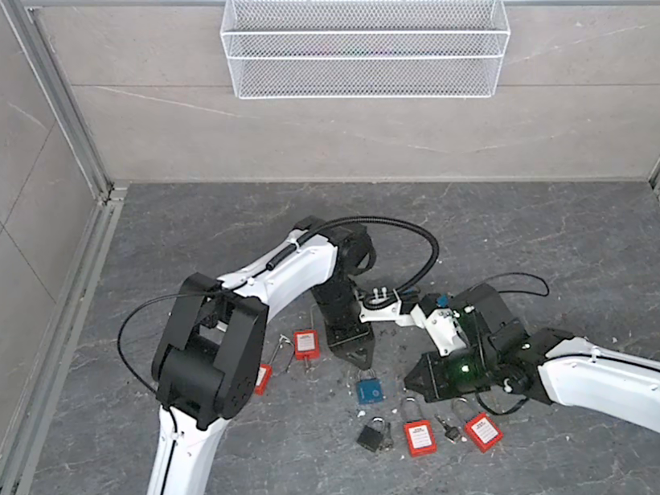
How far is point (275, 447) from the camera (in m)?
0.886
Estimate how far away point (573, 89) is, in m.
1.097
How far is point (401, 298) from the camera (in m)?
0.862
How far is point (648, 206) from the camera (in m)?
1.207
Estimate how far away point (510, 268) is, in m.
1.103
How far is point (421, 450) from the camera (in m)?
0.872
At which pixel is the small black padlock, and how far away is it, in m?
(371, 435), 0.892 m
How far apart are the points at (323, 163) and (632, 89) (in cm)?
61.5
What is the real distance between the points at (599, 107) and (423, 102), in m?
0.338
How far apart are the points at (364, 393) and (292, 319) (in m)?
0.189
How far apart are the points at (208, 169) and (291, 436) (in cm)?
61.1
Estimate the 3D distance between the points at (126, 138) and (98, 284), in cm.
30.7
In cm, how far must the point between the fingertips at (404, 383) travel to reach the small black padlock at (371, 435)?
9.6
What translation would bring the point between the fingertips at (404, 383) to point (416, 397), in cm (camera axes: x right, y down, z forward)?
2.2, 3.4, 4.7
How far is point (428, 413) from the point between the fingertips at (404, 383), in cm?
7.6
